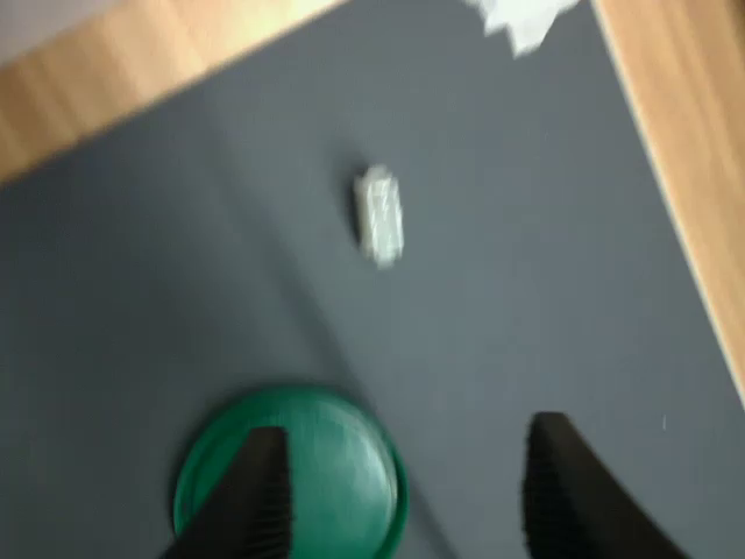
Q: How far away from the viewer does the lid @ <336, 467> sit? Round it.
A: 27 cm
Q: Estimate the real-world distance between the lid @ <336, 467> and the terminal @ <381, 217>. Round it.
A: 10 cm
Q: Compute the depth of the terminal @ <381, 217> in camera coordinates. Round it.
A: 25 cm
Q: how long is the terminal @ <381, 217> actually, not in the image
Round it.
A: 4 cm
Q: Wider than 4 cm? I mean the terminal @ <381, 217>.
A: nope
